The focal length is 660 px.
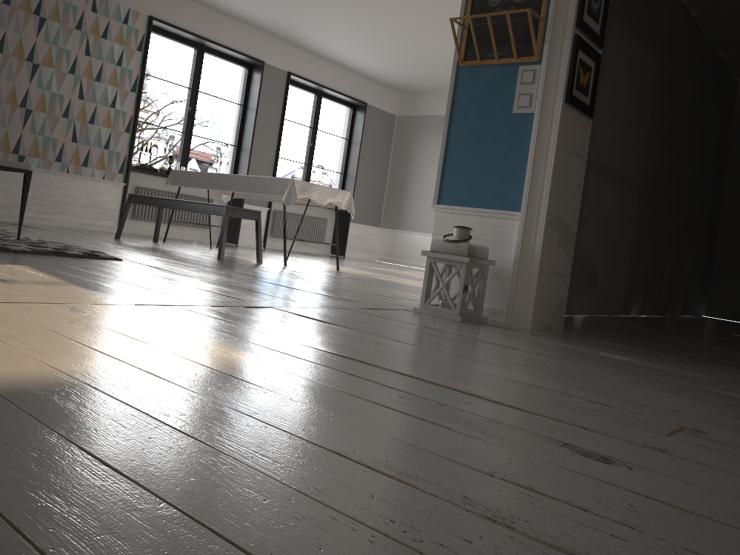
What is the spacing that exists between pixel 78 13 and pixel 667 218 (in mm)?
6599

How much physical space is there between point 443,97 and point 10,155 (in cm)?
677

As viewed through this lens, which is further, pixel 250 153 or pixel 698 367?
pixel 250 153

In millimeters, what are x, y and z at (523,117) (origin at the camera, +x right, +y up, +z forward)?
(820, 855, 3454)

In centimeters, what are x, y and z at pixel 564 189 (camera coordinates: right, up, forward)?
(103, 47, 345)

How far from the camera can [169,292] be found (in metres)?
2.75

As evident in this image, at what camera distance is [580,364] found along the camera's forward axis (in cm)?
240

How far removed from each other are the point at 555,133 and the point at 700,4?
3956 millimetres

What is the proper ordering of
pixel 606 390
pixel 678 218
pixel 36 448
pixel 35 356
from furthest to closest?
pixel 678 218, pixel 606 390, pixel 35 356, pixel 36 448

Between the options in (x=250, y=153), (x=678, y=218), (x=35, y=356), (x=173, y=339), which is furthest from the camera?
(x=250, y=153)

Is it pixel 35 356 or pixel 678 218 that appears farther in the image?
pixel 678 218

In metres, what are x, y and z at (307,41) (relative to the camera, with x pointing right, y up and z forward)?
(-0.89, 3.33, 9.05)

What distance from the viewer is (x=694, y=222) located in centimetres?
733

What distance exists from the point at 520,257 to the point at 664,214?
3.74m

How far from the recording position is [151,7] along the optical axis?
7.66 meters

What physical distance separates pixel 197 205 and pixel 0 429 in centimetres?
494

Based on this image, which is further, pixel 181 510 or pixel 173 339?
pixel 173 339

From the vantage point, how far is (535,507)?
3.07 ft

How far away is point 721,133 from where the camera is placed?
782cm

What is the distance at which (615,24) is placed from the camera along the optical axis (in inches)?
190

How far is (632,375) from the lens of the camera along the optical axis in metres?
2.33

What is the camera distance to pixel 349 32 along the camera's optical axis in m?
8.41

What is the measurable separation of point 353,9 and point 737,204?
5.32 m
